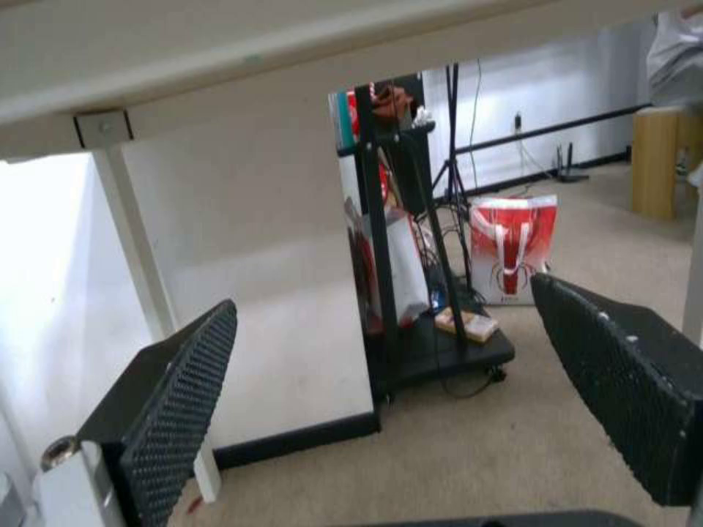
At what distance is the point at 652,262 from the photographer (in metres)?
1.46

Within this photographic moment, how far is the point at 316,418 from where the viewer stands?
0.97 metres

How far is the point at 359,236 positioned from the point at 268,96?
21.21 inches

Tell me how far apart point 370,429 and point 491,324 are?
0.45m

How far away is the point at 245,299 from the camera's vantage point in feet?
2.87

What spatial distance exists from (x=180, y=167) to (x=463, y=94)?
8.271 ft

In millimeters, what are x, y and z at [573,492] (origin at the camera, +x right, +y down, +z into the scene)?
(457, 345, 731)

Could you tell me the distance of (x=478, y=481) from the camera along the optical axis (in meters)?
0.80

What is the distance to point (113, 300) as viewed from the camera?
86.3cm

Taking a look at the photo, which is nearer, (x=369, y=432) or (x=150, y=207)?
(x=150, y=207)

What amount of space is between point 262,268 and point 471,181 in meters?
2.49

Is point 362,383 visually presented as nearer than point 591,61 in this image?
Yes

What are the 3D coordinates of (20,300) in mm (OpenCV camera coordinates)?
(-807, 53, 844)

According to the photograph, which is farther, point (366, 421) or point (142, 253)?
point (366, 421)

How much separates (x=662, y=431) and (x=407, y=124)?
0.97 meters

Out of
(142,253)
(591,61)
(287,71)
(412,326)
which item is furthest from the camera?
(591,61)

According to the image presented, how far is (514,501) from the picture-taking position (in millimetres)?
743

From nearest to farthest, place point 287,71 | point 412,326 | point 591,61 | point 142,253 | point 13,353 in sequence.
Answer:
point 287,71, point 142,253, point 13,353, point 412,326, point 591,61

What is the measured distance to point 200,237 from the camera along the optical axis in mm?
834

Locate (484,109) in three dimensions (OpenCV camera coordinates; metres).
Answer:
(1.056, -0.974, 2.840)

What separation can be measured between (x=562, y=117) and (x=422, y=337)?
8.344ft

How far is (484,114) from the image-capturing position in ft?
9.35

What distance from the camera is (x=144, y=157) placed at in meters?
0.78
